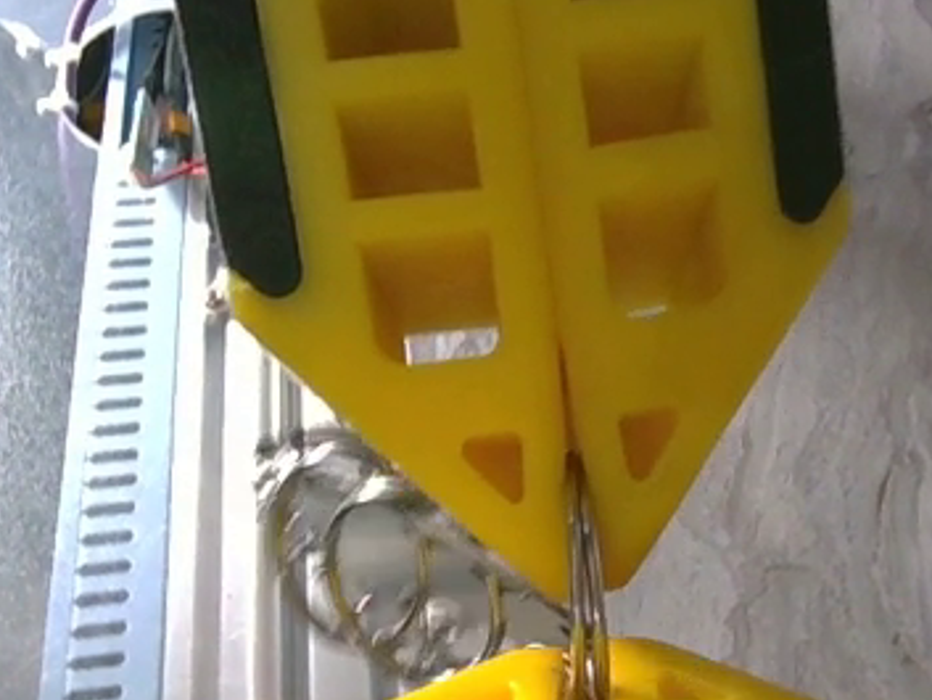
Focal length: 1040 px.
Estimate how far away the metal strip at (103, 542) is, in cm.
37.2
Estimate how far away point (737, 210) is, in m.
0.086
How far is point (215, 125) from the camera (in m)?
0.081
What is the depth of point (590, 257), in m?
0.085
